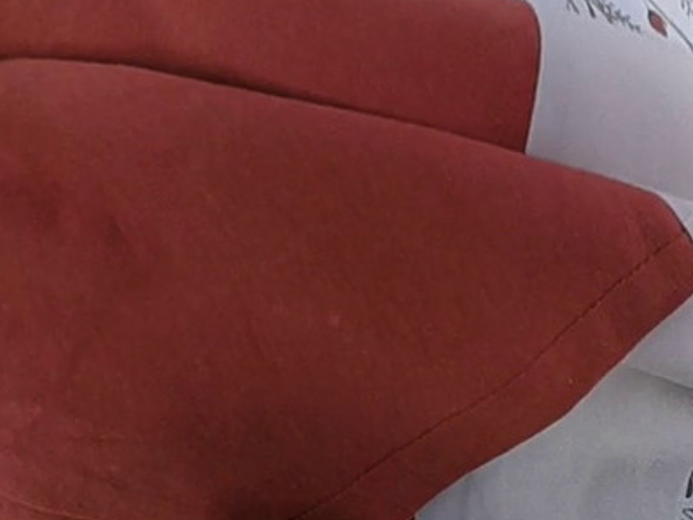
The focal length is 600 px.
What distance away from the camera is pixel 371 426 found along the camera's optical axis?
0.106m

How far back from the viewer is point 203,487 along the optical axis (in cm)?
10.4

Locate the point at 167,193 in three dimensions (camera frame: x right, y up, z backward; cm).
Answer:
(-3.0, 1.1, -9.7)

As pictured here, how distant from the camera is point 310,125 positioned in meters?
0.098

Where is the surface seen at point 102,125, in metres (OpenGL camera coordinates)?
(-0.041, 0.022, -0.092)

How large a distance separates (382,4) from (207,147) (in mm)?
43

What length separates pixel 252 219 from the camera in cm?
9.9

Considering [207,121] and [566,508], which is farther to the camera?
[566,508]

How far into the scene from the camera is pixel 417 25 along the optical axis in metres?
0.107

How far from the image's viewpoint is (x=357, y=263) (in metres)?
0.102

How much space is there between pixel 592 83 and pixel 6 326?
13.1cm

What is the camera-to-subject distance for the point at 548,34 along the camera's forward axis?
0.116 m

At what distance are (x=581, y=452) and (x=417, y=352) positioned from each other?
5.3 centimetres

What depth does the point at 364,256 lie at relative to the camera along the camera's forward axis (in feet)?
0.333

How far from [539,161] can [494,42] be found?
0.082 ft

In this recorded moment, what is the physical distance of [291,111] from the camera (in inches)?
3.83

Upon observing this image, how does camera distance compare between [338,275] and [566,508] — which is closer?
[338,275]

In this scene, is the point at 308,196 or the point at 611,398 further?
the point at 611,398

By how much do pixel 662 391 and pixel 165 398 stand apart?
0.113 m

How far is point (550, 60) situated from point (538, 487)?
0.093 meters

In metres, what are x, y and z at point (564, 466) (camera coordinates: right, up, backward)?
(0.049, -0.047, -0.123)
